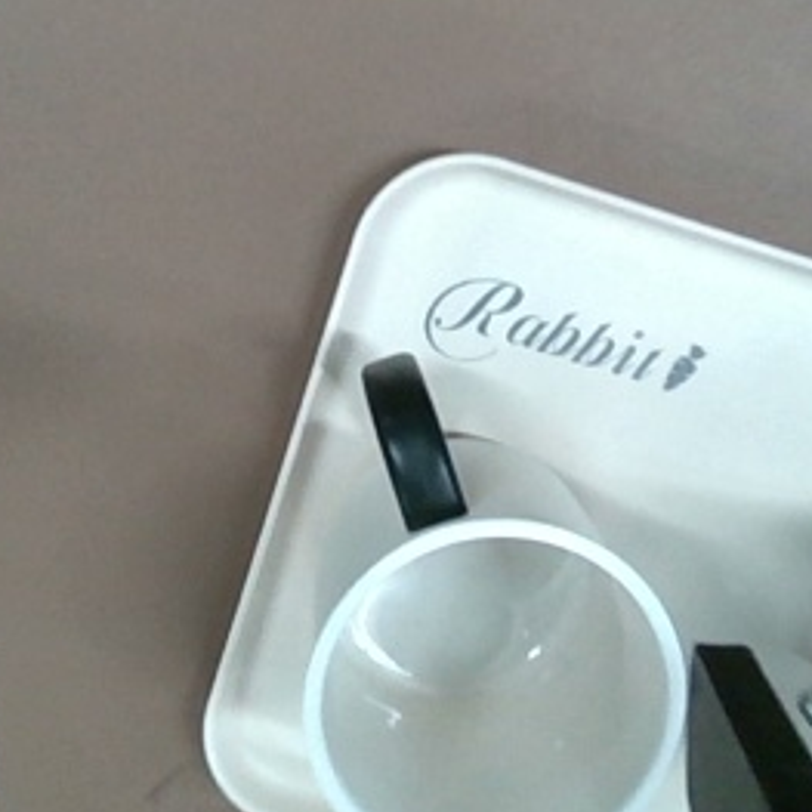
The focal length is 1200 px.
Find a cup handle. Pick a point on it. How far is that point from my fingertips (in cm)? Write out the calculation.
Where the fingertips would meet: pixel (336, 709), depth ≈ 16.4 cm
Cup handle: pixel (396, 396), depth ≈ 30.6 cm
Ahead = object depth - fingertip depth = 30.6 - 16.4 = 14.2 cm
Right of the fingertips ≈ 0.7 cm
Down from the fingertips ≈ -2.7 cm
Straight-line distance = sqrt(ahead^2 + right^2 + down^2) = sqrt(14.2^2 + 0.7^2 + (-2.7)^2) = 14.5 cm
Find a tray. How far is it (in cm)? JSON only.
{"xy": [748, 406], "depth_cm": 38.1}
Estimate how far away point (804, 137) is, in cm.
37.1
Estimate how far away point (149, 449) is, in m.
0.367
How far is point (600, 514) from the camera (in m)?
0.383
